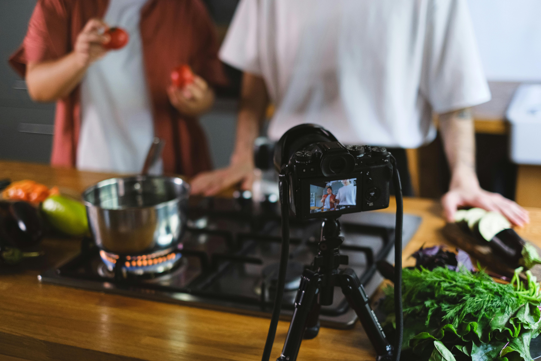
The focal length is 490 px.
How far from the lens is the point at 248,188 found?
1.29 m

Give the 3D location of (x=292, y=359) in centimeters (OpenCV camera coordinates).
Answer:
(2, 20, 55)

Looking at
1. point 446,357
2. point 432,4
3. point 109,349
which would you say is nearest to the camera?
point 446,357

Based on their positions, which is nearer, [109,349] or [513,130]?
[109,349]

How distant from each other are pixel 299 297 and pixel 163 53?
1.21 metres

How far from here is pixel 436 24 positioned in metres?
1.23

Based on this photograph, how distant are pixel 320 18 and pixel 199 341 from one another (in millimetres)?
981

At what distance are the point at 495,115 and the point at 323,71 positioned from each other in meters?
0.66

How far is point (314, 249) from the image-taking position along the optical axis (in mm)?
922

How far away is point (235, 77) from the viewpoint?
243 centimetres

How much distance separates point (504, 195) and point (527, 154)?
485 mm

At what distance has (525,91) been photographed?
1547mm

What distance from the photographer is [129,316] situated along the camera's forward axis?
711 millimetres

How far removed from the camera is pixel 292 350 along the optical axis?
1.80 feet

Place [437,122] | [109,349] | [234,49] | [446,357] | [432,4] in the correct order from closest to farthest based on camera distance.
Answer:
[446,357] → [109,349] → [432,4] → [234,49] → [437,122]

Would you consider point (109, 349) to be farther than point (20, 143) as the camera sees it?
No

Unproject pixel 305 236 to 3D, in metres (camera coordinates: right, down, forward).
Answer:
(0.07, 0.11, 0.95)

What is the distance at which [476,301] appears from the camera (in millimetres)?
571

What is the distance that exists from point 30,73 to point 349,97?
0.84 meters

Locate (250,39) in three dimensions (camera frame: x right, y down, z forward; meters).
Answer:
(-0.06, -0.42, 1.46)

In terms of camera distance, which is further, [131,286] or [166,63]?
[166,63]

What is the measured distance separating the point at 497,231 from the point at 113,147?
1194 millimetres

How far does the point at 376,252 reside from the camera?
92 cm
